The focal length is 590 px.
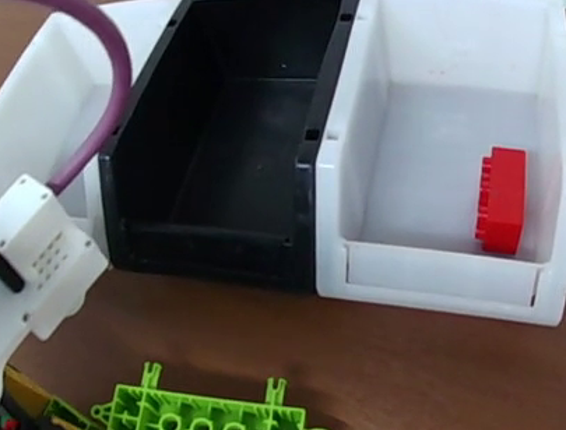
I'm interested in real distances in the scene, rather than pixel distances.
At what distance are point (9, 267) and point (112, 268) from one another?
151mm

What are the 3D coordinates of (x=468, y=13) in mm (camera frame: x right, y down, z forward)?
(106, -122, 317)

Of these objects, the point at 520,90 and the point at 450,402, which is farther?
the point at 520,90

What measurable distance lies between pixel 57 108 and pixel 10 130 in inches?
2.03

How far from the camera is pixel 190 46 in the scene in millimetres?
362

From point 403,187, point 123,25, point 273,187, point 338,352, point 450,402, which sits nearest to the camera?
point 450,402

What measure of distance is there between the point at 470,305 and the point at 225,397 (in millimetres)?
133

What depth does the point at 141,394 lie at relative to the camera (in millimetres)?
272

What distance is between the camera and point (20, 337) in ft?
0.665

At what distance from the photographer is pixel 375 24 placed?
1.033 feet

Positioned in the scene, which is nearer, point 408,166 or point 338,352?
point 338,352

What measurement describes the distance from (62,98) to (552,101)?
13.29 inches

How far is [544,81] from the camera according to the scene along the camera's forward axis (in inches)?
12.17

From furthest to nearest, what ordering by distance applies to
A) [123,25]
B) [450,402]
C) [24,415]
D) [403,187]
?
[123,25]
[403,187]
[450,402]
[24,415]

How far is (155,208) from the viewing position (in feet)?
1.127

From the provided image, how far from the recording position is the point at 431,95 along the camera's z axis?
36.8cm

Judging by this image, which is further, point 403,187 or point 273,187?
point 273,187

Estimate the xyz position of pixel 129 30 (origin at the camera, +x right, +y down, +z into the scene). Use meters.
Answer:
(-0.112, -0.135, 0.396)

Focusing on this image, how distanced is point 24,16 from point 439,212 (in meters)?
0.515

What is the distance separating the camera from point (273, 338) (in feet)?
1.003

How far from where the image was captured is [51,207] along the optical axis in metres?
0.217

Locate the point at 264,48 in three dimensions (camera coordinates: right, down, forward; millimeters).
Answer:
(-13, -113, 384)

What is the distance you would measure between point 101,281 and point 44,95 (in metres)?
0.151
